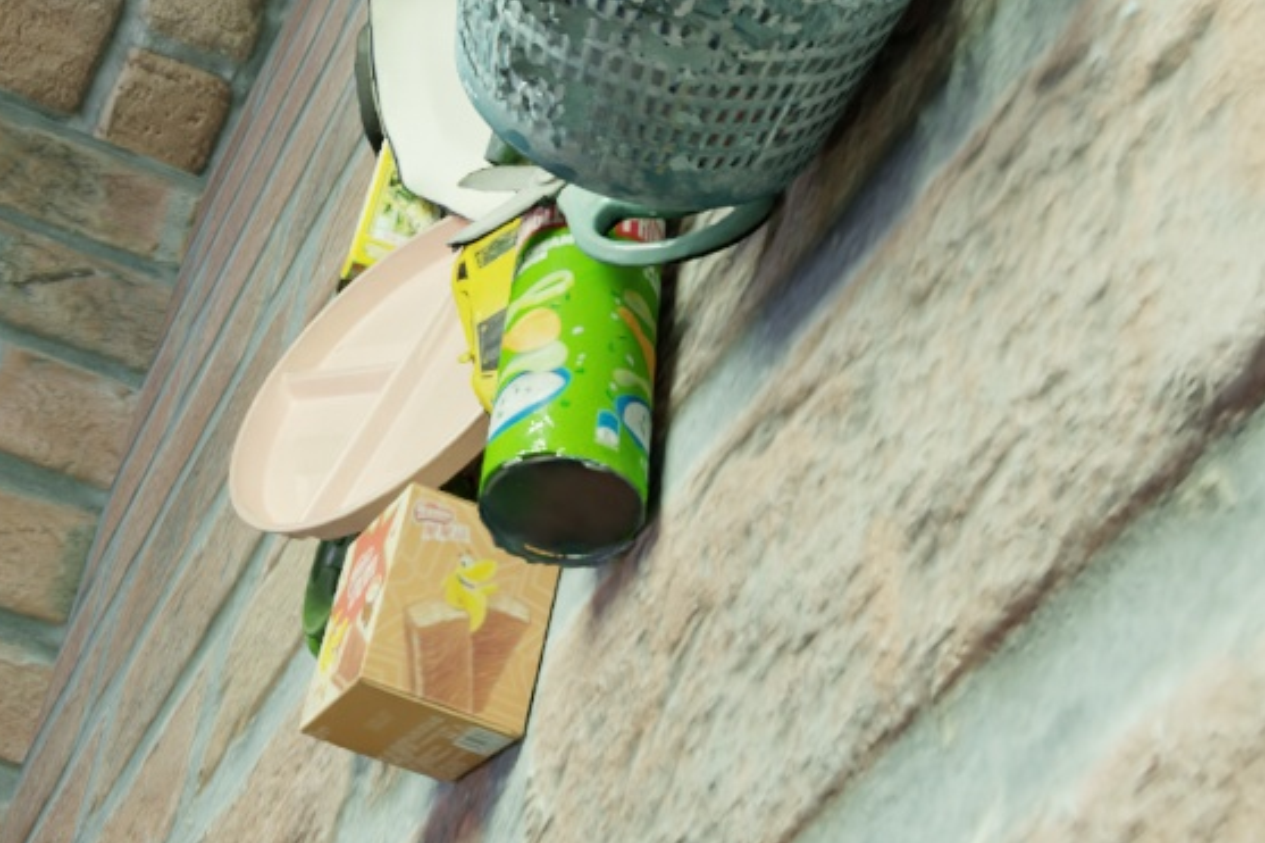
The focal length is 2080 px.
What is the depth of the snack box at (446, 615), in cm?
92.9
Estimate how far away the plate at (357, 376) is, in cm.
111.2
